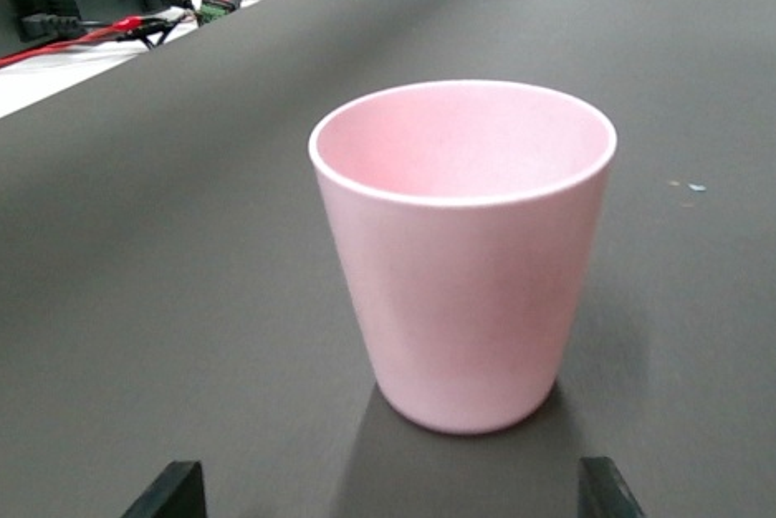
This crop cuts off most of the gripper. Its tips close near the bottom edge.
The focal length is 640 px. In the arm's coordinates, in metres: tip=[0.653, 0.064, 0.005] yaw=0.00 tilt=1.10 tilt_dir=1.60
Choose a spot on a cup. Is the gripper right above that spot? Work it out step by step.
Cup: pixel (464, 255)
Where the gripper would land: (395, 503)
Offset right in the picture ≈ 0.021 m
Offset up in the picture ≈ 0.012 m
Picture right, in the arm's axes = (cos(yaw), sin(yaw)) = (cos(0.00), sin(0.00)) = (1.000, 0.000)
Picture up, in the arm's axes = (-sin(yaw), cos(yaw)) = (0.000, 1.000)
Move = offset right · picture right + offset up · picture up = 0.021 · (1.000, 0.000) + 0.012 · (0.000, 1.000) = (0.021, 0.012) m
Goal = tip + move = (0.653, 0.064) + (0.021, 0.012) = (0.674, 0.076) m
Distance to move = √(0.021² + 0.012²) = 0.024 m
Lined up (within 0.02 m)? 0.024 ≥ 0.02, so no
